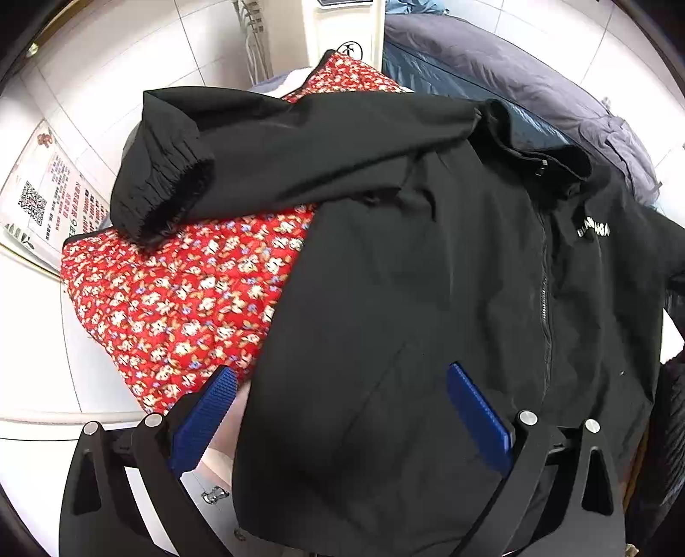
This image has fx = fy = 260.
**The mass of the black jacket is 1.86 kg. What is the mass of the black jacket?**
1.86 kg

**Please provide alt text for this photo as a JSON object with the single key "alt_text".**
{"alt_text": "A black garment with a front zip lies over a red floral fabric item, with two dark gripper fingers with blue pads in the foreground."}

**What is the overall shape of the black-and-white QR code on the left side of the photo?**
Square

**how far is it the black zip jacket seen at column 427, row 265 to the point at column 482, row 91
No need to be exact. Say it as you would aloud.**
One hundred two centimetres.

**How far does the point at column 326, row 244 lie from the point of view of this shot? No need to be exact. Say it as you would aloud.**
Twenty-three centimetres.

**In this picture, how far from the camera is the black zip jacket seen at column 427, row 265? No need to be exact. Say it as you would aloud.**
Twenty-five centimetres.

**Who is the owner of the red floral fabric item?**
The photo does not show who owns the red floral fabric item.

